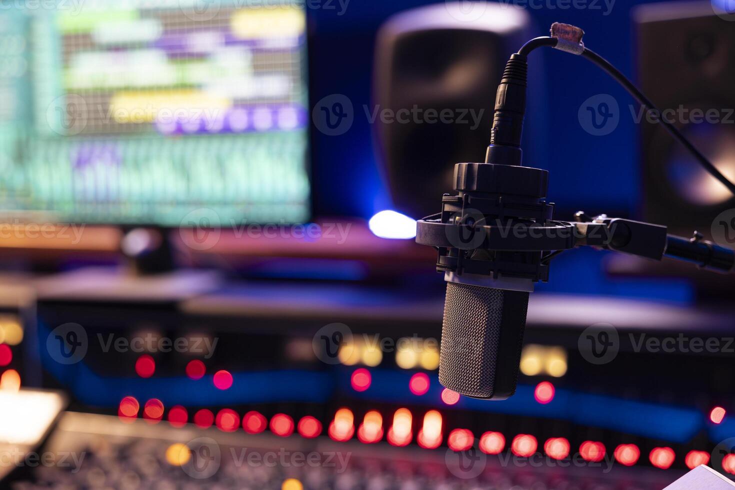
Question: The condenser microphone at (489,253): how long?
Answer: 217mm

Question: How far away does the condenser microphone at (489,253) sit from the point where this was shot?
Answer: 487mm

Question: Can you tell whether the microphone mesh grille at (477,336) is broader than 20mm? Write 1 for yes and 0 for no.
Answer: 1

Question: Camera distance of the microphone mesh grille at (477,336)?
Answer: 497mm

